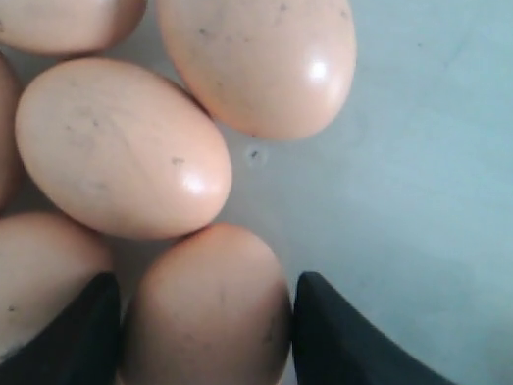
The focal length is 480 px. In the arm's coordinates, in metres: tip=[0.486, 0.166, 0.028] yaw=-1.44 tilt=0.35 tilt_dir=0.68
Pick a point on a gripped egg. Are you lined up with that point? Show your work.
Gripped egg: at (208, 336)
Where the gripper would land: (208, 307)
Error right in the picture ≈ 0.003 m
Error up in the picture ≈ 0.001 m
Picture right, in the arm's axes = (cos(yaw), sin(yaw)) = (cos(-1.44), sin(-1.44)) = (0.130, -0.991)
Picture up, in the arm's axes = (-sin(yaw), cos(yaw)) = (0.991, 0.130)
Move = error right × picture right + error up × picture up = 0.003 × (0.130, -0.991) + 0.001 × (0.991, 0.130) = (0.001, -0.003) m
Target = tip + move = (0.486, 0.166) + (0.001, -0.003) = (0.487, 0.163) m
Distance to move = √(0.001² + (-0.003)²) = 0.003 m
Lined up (within 0.02 m)? 0.003 < 0.02, so yes
